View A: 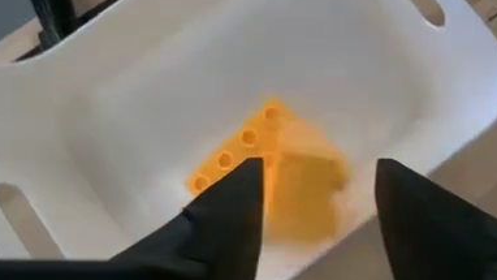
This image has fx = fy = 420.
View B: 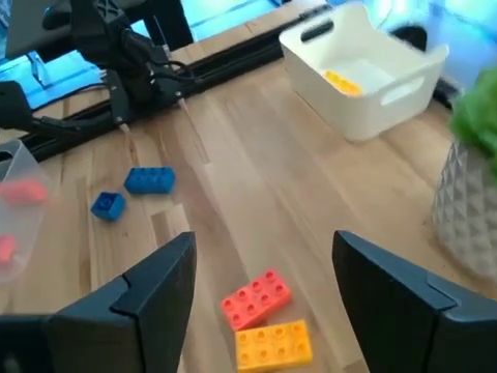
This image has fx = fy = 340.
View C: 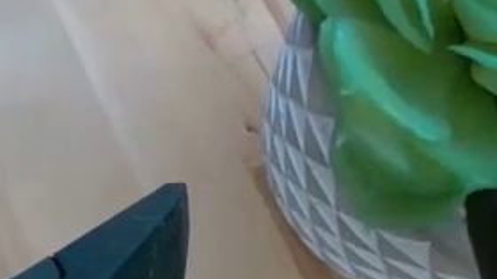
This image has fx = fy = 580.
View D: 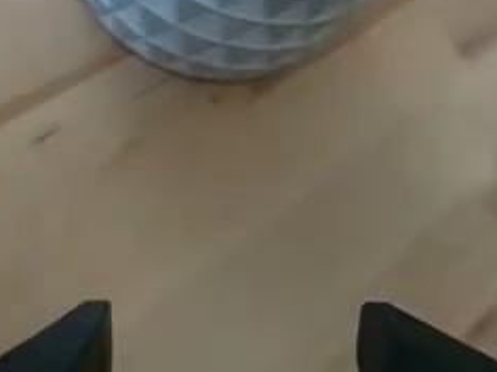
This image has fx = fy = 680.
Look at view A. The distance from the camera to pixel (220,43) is 23.8 cm.
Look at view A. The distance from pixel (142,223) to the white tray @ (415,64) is 17.2 cm.
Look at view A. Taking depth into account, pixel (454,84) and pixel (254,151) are 10.2 cm apart.
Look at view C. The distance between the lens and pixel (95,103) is 25.6 cm.
